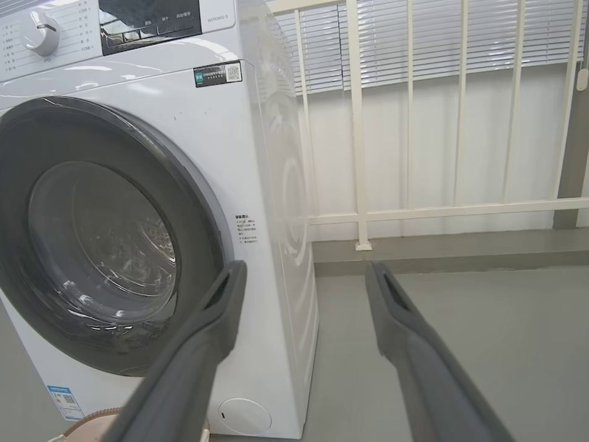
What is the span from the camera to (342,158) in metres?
1.209

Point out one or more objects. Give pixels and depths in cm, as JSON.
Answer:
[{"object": "white railing", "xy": [358, 122], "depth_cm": 110.1}]

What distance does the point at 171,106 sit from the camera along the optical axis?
414 mm

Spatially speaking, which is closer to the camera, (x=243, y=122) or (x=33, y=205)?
(x=243, y=122)

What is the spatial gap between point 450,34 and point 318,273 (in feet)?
3.303

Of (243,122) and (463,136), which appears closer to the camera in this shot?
(243,122)

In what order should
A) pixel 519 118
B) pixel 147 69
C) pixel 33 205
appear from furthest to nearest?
pixel 519 118, pixel 33 205, pixel 147 69

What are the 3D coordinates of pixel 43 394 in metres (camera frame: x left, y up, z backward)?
(0.701, -0.485, -0.806)

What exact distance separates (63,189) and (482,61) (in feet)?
4.358

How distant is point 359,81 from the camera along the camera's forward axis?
1.069m

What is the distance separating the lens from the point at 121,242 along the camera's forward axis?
0.541 m

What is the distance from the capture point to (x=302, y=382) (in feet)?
1.996

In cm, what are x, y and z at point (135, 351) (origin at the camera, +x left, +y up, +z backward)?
(27.6, -22.6, -51.4)

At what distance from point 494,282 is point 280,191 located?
0.957 m

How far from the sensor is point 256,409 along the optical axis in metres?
0.557

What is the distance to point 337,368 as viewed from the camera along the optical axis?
774mm

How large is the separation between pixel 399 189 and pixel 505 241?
0.495m

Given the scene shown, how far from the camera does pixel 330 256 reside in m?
1.233
